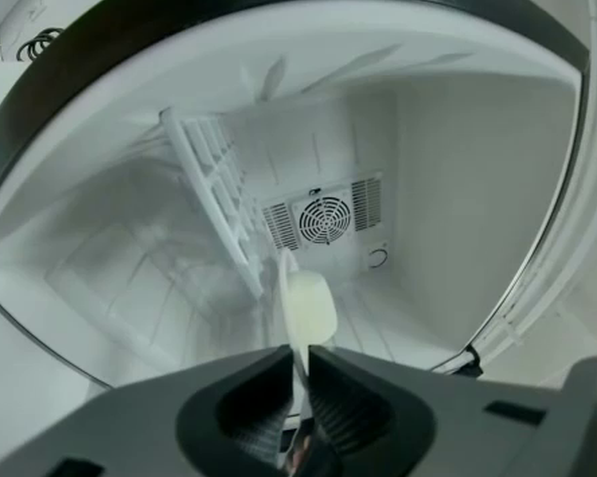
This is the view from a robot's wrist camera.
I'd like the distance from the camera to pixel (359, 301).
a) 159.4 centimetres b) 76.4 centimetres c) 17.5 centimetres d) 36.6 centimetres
d
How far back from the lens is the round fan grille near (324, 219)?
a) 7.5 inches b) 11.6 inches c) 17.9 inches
b
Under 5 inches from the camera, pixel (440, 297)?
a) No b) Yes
a
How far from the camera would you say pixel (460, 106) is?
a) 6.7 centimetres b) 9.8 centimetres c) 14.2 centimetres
c
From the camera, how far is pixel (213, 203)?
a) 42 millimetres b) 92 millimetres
b
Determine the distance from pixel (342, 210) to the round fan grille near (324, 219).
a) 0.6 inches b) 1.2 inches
b
